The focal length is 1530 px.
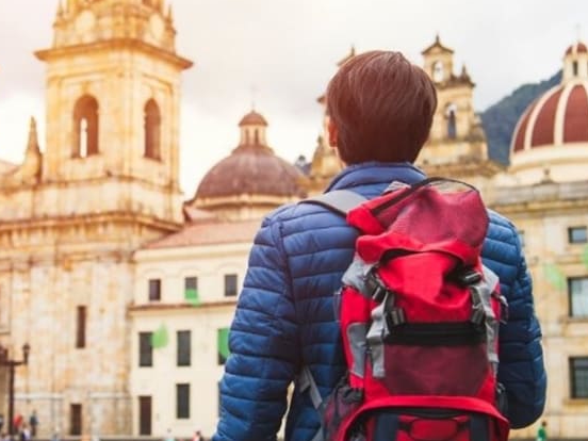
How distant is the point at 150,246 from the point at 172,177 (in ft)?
13.8

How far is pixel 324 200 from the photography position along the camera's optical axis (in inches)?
140

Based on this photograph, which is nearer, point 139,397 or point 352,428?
point 352,428

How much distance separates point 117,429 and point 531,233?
53.0 feet

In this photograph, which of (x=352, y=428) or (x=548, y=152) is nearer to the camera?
(x=352, y=428)

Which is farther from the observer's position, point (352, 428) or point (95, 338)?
point (95, 338)

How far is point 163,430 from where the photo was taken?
55120 mm

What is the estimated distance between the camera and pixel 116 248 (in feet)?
185

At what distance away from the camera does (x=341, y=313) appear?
129 inches

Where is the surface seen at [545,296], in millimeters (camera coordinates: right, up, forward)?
(8365, -2528, 52031)

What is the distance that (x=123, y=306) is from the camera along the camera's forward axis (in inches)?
2211

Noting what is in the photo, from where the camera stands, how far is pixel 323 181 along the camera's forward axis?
185 feet

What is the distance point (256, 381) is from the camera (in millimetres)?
3447

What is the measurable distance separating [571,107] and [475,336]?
56312mm

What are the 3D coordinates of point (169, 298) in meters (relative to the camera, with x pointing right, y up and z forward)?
(-4.52, -2.86, 55.79)

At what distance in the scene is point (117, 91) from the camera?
57384 millimetres

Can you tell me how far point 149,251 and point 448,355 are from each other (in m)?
53.5

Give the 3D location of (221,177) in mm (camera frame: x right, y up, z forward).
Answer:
(-3570, 2112, 75053)

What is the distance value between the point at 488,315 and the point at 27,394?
5420cm

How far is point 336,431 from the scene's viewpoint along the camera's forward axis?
3.27 m

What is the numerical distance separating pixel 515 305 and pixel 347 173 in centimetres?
50
